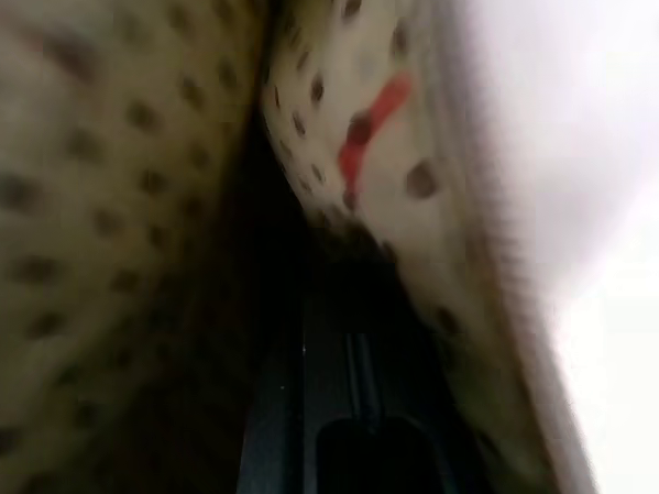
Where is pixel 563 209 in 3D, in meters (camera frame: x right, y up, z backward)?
(0.037, 0.006, -0.069)

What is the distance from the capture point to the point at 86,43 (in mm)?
57

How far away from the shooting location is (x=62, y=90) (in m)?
0.057

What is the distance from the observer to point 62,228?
60 millimetres

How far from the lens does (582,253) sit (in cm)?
6.8

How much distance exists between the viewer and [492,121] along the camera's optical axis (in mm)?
65

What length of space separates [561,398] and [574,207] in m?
0.030

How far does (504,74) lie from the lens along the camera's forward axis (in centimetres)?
6.6

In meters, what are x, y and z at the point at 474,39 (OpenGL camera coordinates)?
(0.021, 0.031, -0.064)

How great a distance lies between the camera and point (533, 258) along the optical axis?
6.6 centimetres

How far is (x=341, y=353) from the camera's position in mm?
61

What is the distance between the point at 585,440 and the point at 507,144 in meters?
0.048

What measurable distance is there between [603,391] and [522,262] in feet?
0.085

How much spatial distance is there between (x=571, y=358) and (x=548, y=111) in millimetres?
39
